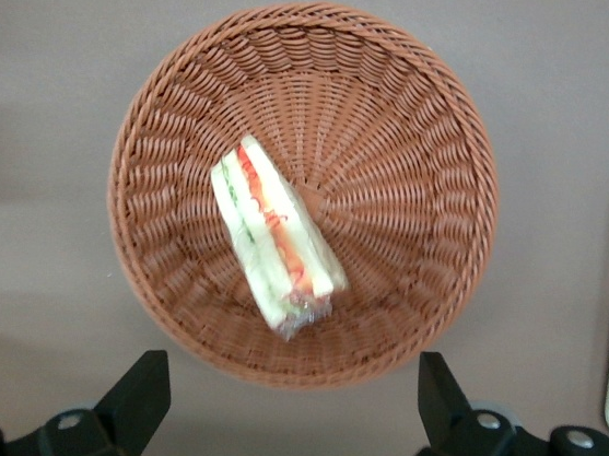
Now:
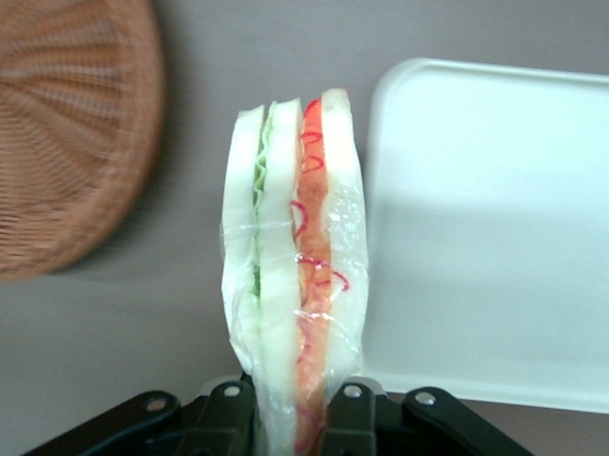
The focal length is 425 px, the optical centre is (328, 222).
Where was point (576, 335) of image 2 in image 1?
out of view
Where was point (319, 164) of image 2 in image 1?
out of view
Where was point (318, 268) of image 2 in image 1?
out of view
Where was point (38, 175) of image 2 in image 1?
[345, 284]
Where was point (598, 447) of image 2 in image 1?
out of view
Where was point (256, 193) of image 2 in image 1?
out of view
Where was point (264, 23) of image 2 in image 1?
[536, 146]
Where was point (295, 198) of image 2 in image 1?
out of view
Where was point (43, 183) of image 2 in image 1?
[348, 291]
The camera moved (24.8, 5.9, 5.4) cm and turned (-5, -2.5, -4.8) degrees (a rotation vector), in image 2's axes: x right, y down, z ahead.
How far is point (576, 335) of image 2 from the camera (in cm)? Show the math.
Same point in image 1: out of view, so can't triangulate
Depth ~ 34.4 cm
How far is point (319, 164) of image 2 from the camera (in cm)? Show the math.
Same point in image 1: out of view, so can't triangulate
Depth ~ 14.8 cm
